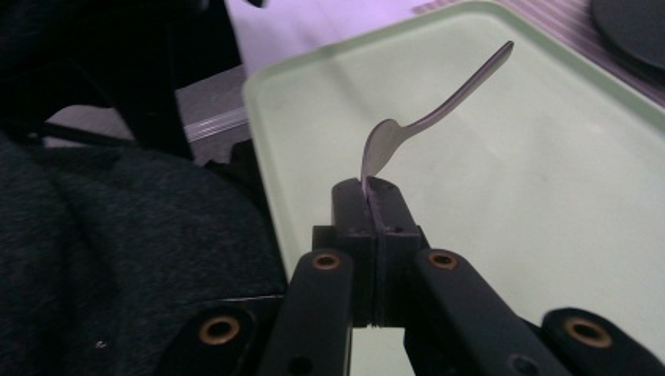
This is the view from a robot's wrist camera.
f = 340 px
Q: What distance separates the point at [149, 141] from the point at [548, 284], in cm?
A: 46.5cm.
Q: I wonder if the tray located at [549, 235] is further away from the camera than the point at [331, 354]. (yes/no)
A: Yes.
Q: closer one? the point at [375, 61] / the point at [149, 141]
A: The point at [375, 61].
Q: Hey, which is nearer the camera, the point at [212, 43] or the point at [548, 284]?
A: The point at [548, 284].
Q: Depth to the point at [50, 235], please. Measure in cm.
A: 17.0cm.
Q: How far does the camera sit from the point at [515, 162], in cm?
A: 23.3cm.
